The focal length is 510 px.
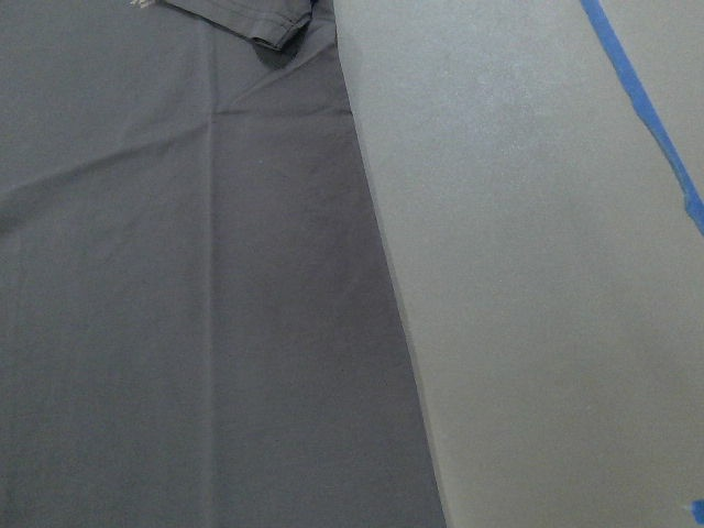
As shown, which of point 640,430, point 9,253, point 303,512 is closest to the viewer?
point 640,430

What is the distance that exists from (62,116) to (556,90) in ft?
1.28

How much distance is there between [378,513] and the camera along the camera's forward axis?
0.901 ft

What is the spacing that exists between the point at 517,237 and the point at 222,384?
0.663 ft

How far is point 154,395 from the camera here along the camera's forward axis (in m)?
0.33

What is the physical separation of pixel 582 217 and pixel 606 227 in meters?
0.01

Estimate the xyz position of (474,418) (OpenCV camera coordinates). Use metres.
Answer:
(0.066, 0.085, 0.276)

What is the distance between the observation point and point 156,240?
36.8cm

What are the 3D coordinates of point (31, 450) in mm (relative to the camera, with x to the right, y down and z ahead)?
(-219, 128, 344)

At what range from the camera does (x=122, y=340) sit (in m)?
0.35

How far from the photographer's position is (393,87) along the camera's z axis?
0.35 metres

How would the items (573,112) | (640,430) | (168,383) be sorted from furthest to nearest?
(168,383) → (573,112) → (640,430)

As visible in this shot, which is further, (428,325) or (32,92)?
(32,92)

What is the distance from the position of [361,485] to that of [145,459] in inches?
5.54

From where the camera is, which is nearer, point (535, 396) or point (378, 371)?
point (535, 396)

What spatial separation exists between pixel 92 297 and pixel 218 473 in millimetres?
161

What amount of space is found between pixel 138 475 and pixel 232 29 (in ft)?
1.10

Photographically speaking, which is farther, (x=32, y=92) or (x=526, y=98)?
(x=32, y=92)

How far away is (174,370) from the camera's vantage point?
333 mm

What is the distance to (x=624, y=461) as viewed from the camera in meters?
0.25

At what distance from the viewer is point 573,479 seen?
255mm

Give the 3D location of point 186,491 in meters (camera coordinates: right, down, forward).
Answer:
(-0.101, 0.138, 0.307)

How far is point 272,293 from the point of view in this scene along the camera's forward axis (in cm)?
33.0
